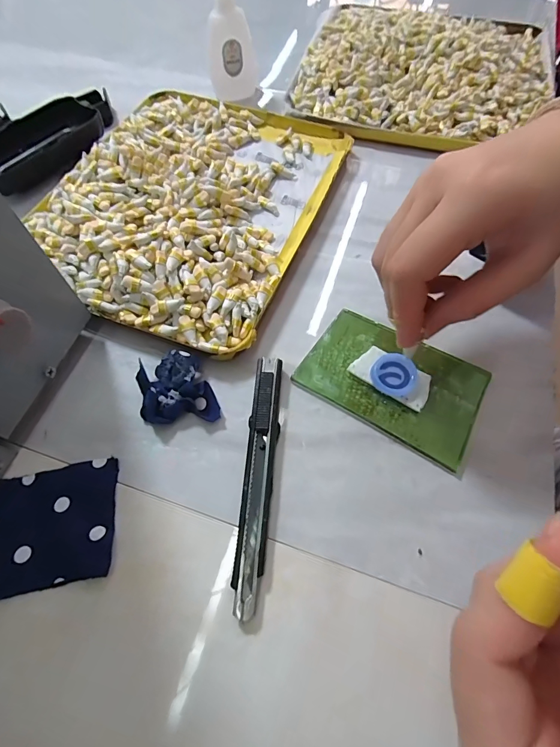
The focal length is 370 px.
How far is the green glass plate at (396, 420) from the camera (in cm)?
22.8
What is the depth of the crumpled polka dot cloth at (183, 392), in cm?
22.0
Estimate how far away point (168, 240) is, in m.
0.273
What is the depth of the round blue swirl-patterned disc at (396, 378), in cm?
22.5
